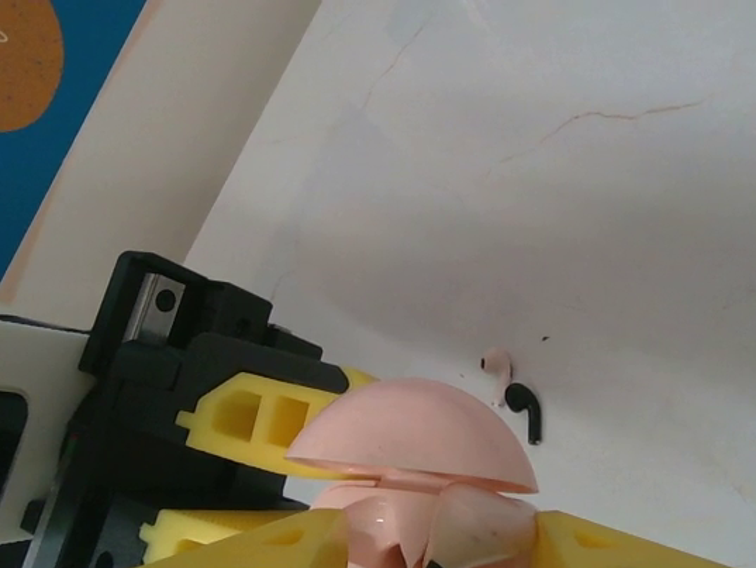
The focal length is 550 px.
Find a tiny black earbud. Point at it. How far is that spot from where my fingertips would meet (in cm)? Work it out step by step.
Where the fingertips would meet: pixel (438, 536), depth ~ 9.4 cm
Tiny black earbud: pixel (520, 395), depth ~ 28.7 cm
Forward = object depth - fingertip depth = 28.7 - 9.4 = 19.3 cm
Right of the fingertips ~ 4.6 cm
Down from the fingertips ~ -0.3 cm
Straight-line distance = sqrt(forward**2 + right**2 + down**2) = sqrt(19.3**2 + 4.6**2 + (-0.3)**2) = 19.8 cm
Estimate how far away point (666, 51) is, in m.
0.31
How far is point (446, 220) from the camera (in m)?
0.37
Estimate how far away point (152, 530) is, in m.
0.12
